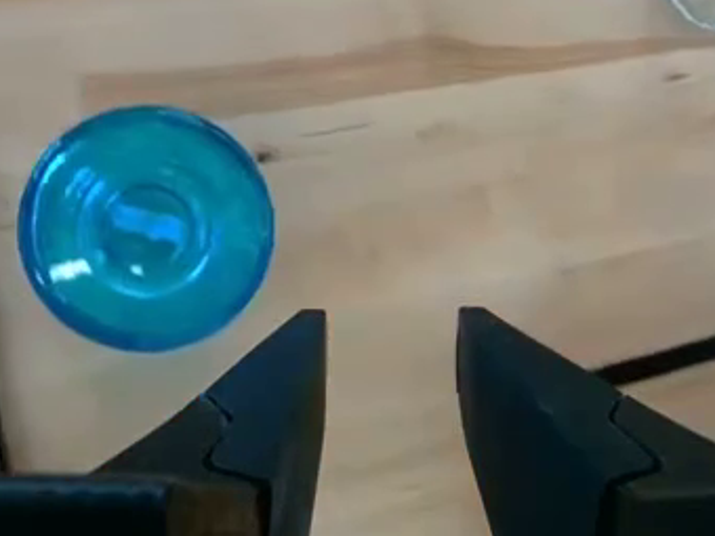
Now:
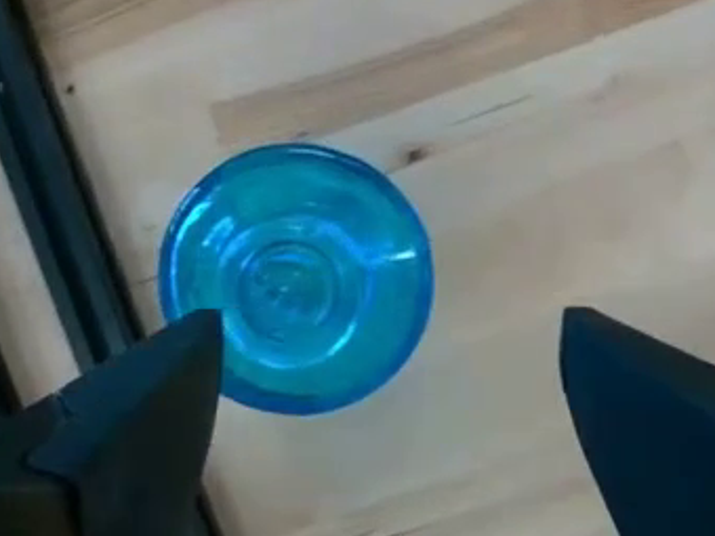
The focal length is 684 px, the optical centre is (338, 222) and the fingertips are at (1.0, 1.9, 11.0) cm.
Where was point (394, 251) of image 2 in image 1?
[244, 223]
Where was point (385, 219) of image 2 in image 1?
[241, 193]
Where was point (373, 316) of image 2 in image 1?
[215, 272]
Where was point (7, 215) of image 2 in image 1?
out of view
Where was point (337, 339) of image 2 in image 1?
[178, 282]
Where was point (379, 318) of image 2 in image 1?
[221, 275]
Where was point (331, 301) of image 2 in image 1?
[183, 249]
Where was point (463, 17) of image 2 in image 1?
[326, 47]
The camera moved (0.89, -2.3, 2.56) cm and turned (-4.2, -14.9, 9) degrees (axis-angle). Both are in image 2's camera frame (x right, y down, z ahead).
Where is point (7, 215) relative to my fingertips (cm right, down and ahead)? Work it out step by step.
Same point in image 1: out of view, so can't triangulate
Depth ≈ 25.2 cm
Right of the camera = (x − centre x) × depth / focal length = (7 − 338) × 25.2 / 684 = -12.2 cm
Down from the camera = (y − centre y) × depth / focal length = (215 − 222) × 25.2 / 684 = -0.3 cm
From the fingertips = (right, down, depth) − fingertips = (-12.2, -0.3, 25.2) − (1.0, 1.9, 11.0) = (-13.2, -2.2, 14.2) cm
Between the fingers? no
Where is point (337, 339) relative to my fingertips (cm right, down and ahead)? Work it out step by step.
Same point in image 1: (178, 282)
Lens distortion: small
Corrected for the turn = (178, 282) rotated by (4.2, 14.9, -9) degrees = (365, 241)
Disparity in y = 241 − 339 = -98 px
Pixels from centre = 241 − 222 = 19 px
Depth = (focal length × move down − pixels from centre × move ahead) / disparity = (684 × (-2.3) − 19 × 2.56) / (-98) = (-1573.2 − 48.64) / (-98) = -1621.84 / (-98) = 16.5 cm
Right of the camera = (x − centre x) × depth / focal length = (337 − 338) × 16.5 / 684 = 0.0 cm
Down from the camera = (y − centre y) × depth / focal length = (339 − 222) × 16.5 / 684 = 2.8 cm
From the fingertips = (right, down, depth) − fingertips = (0.0, 2.8, 16.5) − (1.0, 1.9, 11.0) = (-1.0, 0.9, 5.5) cm
Between the fingers? no
